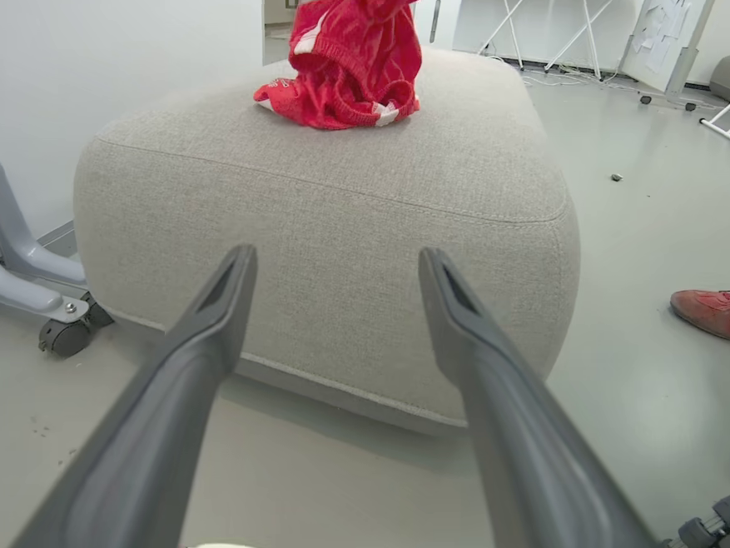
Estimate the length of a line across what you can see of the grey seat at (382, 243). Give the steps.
Physical span ~ 53.2 cm
Opposite edges: (86, 272), (579, 224)
Span in the image = sqrt((579 - 86)**2 + (272 - 224)**2) = 495 px
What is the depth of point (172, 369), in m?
0.071
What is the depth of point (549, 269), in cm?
34.1
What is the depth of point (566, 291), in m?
0.352
